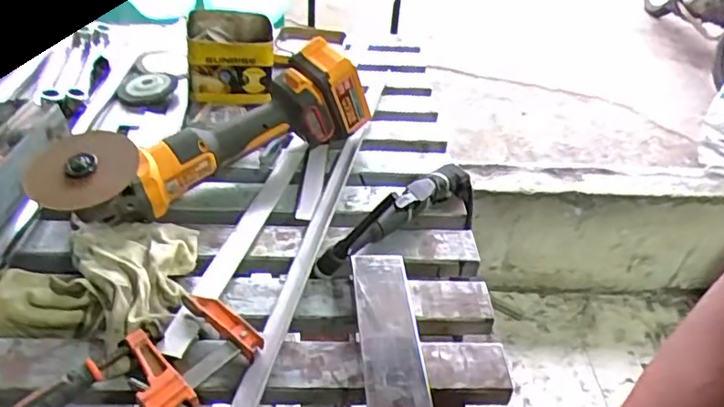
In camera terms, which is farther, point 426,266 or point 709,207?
point 709,207

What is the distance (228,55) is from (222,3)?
4.527ft

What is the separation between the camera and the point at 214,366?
47.7 centimetres

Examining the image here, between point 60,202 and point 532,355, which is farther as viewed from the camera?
point 532,355

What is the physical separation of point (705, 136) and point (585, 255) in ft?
1.697

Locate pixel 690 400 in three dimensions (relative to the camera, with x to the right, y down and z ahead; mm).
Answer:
(170, 101, 305)

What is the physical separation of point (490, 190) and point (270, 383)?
1.134 meters

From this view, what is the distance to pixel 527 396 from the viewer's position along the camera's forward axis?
1508mm

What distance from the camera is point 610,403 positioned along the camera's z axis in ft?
4.882

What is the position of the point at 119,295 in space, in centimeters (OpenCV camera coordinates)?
(-20.1, 7.6, 49.1)

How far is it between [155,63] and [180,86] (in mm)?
135

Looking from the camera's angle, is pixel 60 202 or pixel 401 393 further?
pixel 60 202

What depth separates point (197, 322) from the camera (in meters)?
0.511

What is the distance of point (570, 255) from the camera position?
5.492 feet

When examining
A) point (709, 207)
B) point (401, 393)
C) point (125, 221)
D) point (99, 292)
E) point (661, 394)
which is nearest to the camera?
point (661, 394)

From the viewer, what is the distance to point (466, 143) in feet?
6.235

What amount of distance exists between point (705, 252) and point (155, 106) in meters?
1.514

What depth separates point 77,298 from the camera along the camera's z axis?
52.1 centimetres

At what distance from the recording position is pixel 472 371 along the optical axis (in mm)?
504

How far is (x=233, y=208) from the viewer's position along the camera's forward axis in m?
0.670

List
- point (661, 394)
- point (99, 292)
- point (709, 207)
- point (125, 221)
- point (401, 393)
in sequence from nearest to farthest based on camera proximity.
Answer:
point (661, 394), point (401, 393), point (99, 292), point (125, 221), point (709, 207)

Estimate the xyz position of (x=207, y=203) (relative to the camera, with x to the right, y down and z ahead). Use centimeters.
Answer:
(-17.1, -0.1, 65.5)

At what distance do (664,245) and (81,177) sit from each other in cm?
154.9
